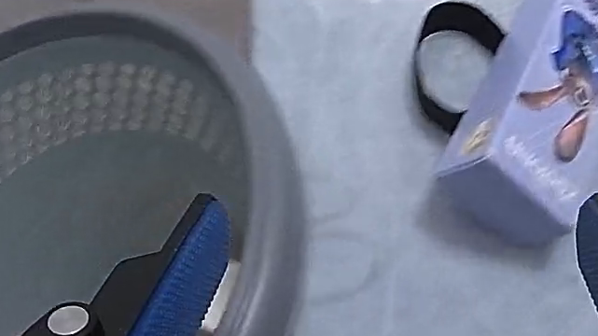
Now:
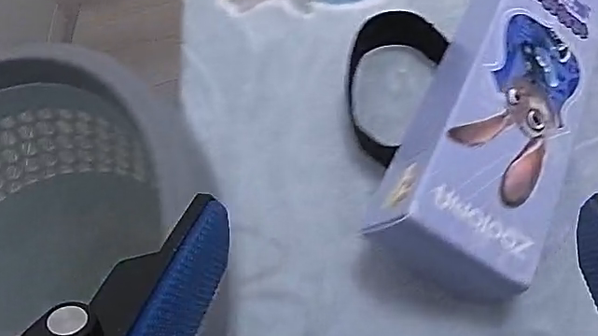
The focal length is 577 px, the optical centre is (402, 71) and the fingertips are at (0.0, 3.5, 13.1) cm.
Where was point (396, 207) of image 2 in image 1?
[473, 153]
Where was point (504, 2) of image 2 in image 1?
out of view
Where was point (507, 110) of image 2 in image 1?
[561, 84]
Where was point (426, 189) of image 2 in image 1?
[502, 137]
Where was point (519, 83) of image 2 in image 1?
[571, 65]
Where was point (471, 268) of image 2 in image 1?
[529, 210]
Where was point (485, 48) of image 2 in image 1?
[545, 34]
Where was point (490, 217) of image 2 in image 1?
[547, 166]
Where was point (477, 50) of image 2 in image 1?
[538, 36]
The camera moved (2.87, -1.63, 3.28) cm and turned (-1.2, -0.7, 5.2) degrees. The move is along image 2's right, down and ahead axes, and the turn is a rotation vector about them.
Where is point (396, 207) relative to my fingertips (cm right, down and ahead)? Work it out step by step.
Same point in image 1: (473, 153)
Lens distortion: small
Corrected for the turn = (473, 153) rotated by (1.2, 0.7, -5.2) degrees = (487, 134)
Parallax in x = 487 - 396 = 91 px
Pixels from centre = 487 - 402 = 85 px
Depth = (focal length · move right - pixels from centre · move ahead) / parallax = (577 · 2.87 - 85 · 3.28) / 91 = (1655.99 - 278.8) / 91 = 1377.19 / 91 = 15.1 cm
Right of the camera = (x - centre x) · depth / focal length = (396 - 402) · 15.1 / 577 = -0.2 cm
Down from the camera = (y - centre y) · depth / focal length = (207 - 71) · 15.1 / 577 = 3.6 cm
Offset = (right, down, depth) - fingertips = (-0.2, 3.6, 15.1) - (0.0, 3.5, 13.1) = (-0.2, 0.1, 2.0) cm
Would closing now pinch that exact spot? no
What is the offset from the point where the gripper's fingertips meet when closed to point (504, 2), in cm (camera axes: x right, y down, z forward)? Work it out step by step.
Same point in image 1: out of view, so can't triangulate
Depth ≈ 18.9 cm
Right of the camera = (x - centre x) · depth / focal length = (504 - 402) · 18.9 / 577 = 3.3 cm
Down from the camera = (y - centre y) · depth / focal length = (2 - 71) · 18.9 / 577 = -2.3 cm
Offset = (right, down, depth) - fingertips = (3.3, -2.3, 18.9) - (0.0, 3.5, 13.1) = (3.3, -5.8, 5.8) cm
Would closing now pinch that exact spot? no
